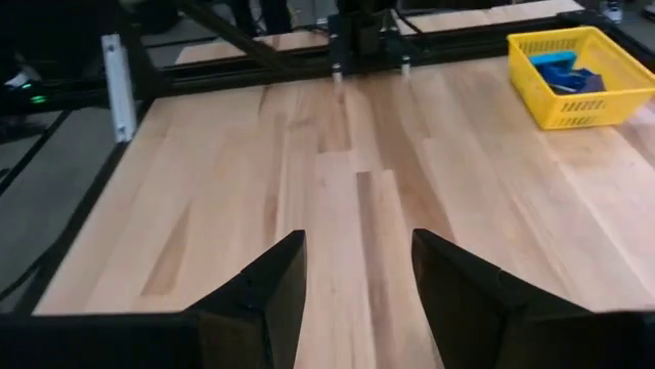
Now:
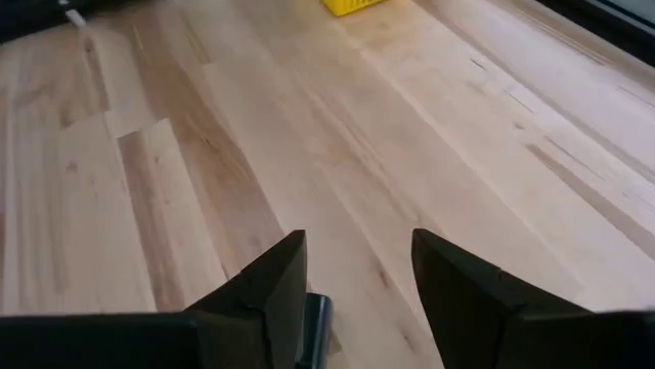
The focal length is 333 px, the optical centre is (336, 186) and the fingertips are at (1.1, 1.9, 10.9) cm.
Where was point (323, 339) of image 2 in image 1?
out of view
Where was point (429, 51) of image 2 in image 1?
[628, 184]
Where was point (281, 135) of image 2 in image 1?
[480, 213]
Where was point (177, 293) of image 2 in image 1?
[386, 300]
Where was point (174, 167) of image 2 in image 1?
[393, 208]
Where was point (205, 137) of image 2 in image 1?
[418, 194]
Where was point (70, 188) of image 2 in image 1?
[320, 197]
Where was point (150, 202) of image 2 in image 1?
[374, 229]
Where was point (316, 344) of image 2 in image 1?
out of view
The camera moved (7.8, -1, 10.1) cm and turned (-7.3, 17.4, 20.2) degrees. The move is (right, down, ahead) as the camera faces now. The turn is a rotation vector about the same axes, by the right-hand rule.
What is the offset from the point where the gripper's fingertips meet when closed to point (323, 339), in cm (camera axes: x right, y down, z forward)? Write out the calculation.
Match in image 1: out of view, so can't triangulate
Depth ≈ 15.9 cm
Right of the camera = (x - centre x) · depth / focal length = (323 - 336) · 15.9 / 333 = -0.6 cm
Down from the camera = (y - centre y) · depth / focal length = (339 - 186) · 15.9 / 333 = 7.3 cm
Offset = (right, down, depth) - fingertips = (-0.6, 7.3, 15.9) - (1.1, 1.9, 10.9) = (-1.7, 5.4, 5.0) cm
Is that point where the fingertips would close? no
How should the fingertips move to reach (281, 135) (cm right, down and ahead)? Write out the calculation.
Match in image 1: (480, 213)
Lens distortion: small
With the camera's turn undone = (480, 213) rotated by (7.3, -17.4, -20.2) degrees = (366, 140)
Disparity in x = 366 - 281 = 85 px
Pixels from centre = 366 - 336 = 30 px
Depth = (focal length · move right - pixels from centre · move ahead) / disparity = (333 · 7.8 - 30 · 10.1) / 85 = (2597.4 - 303) / 85 = 2294.4 / 85 = 27.0 cm
Right of the camera = (x - centre x) · depth / focal length = (281 - 336) · 27.0 / 333 = -4.5 cm
Down from the camera = (y - centre y) · depth / focal length = (135 - 186) · 27.0 / 333 = -4.1 cm
Offset = (right, down, depth) - fingertips = (-4.5, -4.1, 27.0) - (1.1, 1.9, 10.9) = (-5.6, -6.0, 16.1) cm
Is that point where the fingertips would close? no
